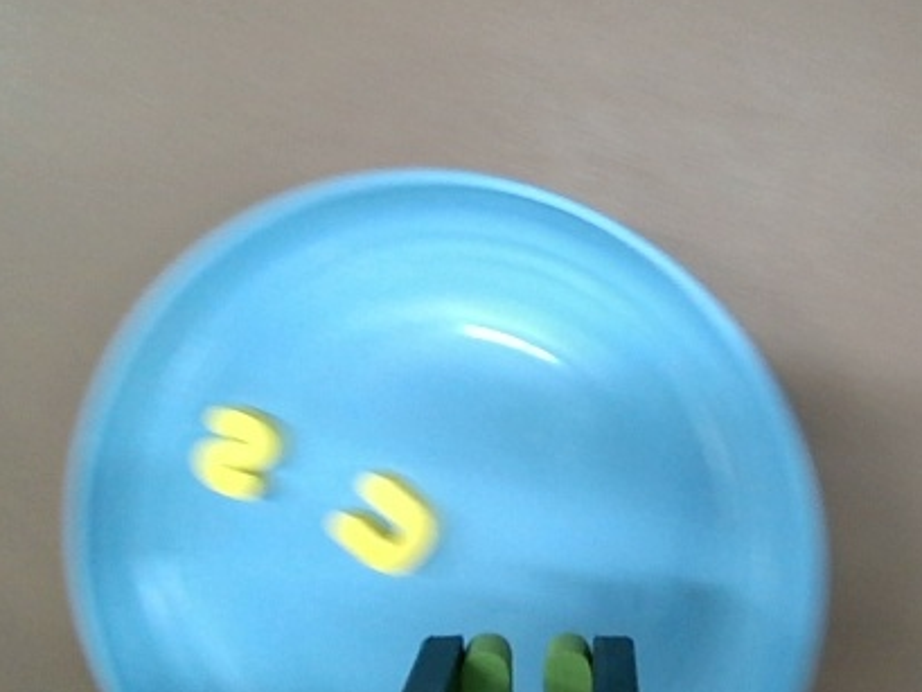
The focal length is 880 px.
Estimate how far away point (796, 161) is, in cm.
22.4
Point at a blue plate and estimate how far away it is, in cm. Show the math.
Pixel: (420, 404)
Edge pixels: (71, 481), (810, 467)
Apparent span = sqrt((810 - 71)**2 + (481 - 467)**2) = 739 px
Actual span ~ 19.1 cm
Depth = focal length * actual span / apparent span = 880 * 19.1 / 739 = 22.7 cm
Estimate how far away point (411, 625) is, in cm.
23.9
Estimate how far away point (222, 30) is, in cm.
23.9
